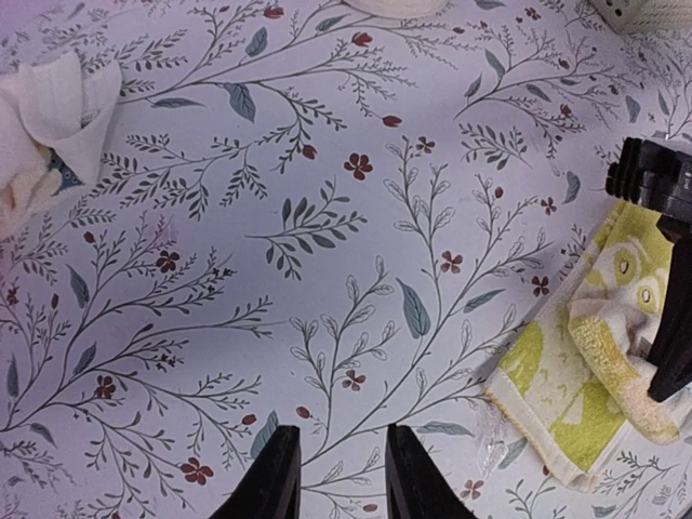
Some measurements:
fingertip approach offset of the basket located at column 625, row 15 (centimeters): 25.5
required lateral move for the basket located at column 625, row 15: right
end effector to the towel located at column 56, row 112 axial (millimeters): 165
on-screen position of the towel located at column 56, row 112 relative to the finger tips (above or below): above
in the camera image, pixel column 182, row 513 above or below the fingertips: below
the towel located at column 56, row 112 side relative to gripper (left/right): left
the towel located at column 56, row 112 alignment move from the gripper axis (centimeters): 21.3 to the left and 9.5 up
